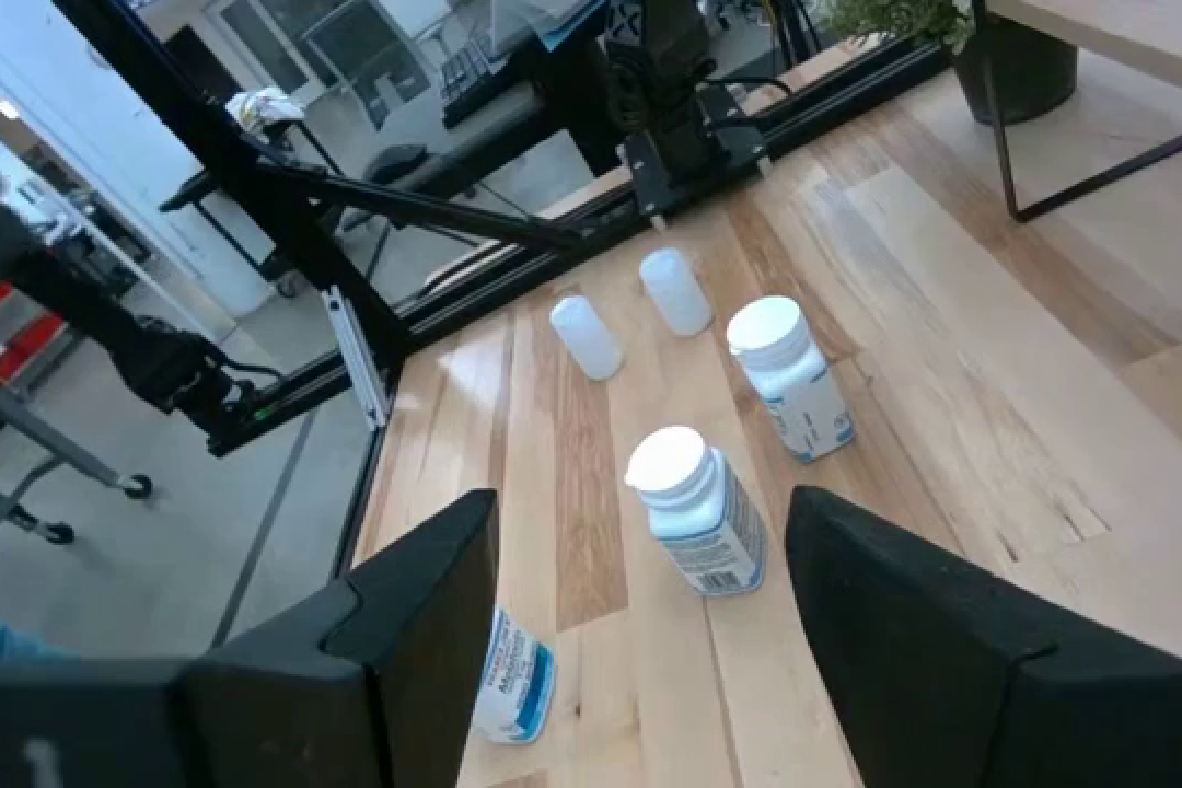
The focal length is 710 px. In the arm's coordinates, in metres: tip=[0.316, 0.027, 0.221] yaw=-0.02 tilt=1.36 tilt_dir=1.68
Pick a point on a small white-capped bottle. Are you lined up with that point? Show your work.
Small white-capped bottle: pixel (705, 522)
Going straight down, the gripper lands: below the image
Gap right in the image: about -0.038 m
Gap up in the image: about 0.159 m
Image right, in the arm's axes = (cos(yaw), sin(yaw)) = (cos(-0.02), sin(-0.02)) = (1.000, -0.020)
Image up, in the arm's axes = (-sin(yaw), cos(yaw)) = (0.020, 1.000)
Move = gap right * image right + gap up * image up = -0.038 * (1.000, -0.020) + 0.159 * (0.020, 1.000) = (-0.035, 0.160) m
Target = tip + move = (0.316, 0.027) + (-0.035, 0.160) = (0.281, 0.187) m
Distance to move = sqrt((-0.035)^2 + 0.160^2) = 0.164 m
Lined up (within 0.02 m)? 0.164 >= 0.02, so no
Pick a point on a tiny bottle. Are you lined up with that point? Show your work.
Tiny bottle: pixel (666, 272)
Going straight down, the gripper lands: below the image
Gap right in the image: about -0.026 m
Gap up in the image: about 0.390 m
Image right, in the arm's axes = (cos(yaw), sin(yaw)) = (cos(-0.02), sin(-0.02)) = (1.000, -0.020)
Image up, in the arm's axes = (-sin(yaw), cos(yaw)) = (0.020, 1.000)
Move = gap right * image right + gap up * image up = -0.026 * (1.000, -0.020) + 0.390 * (0.020, 1.000) = (-0.018, 0.391) m
Target = tip + move = (0.316, 0.027) + (-0.018, 0.391) = (0.298, 0.418) m
Distance to move = sqrt((-0.018)^2 + 0.391^2) = 0.391 m
Lined up (within 0.02 m)? 0.391 >= 0.02, so no
